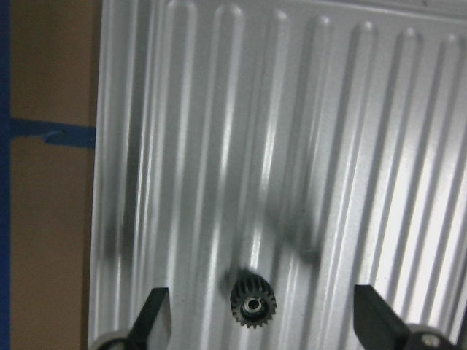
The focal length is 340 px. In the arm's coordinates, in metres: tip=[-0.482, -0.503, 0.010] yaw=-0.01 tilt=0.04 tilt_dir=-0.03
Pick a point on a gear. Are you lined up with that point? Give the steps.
Gear: pixel (253, 305)
Going straight down, the gripper lands at: (259, 297)
Offset right in the picture ≈ -0.003 m
Offset up in the picture ≈ -0.005 m
Picture right, in the arm's axes = (cos(yaw), sin(yaw)) = (cos(-0.01), sin(-0.01)) = (1.000, -0.010)
Picture up, in the arm's axes = (-sin(yaw), cos(yaw)) = (0.010, 1.000)
Move = offset right · picture right + offset up · picture up = -0.003 · (1.000, -0.010) + (-0.005) · (0.010, 1.000) = (-0.003, -0.005) m
Goal = tip + move = (-0.482, -0.503) + (-0.003, -0.005) = (-0.485, -0.508) m
Length of the move = √((-0.003)² + (-0.005)²) = 0.006 m
Lined up (within 0.02 m)? 0.006 < 0.02, so yes
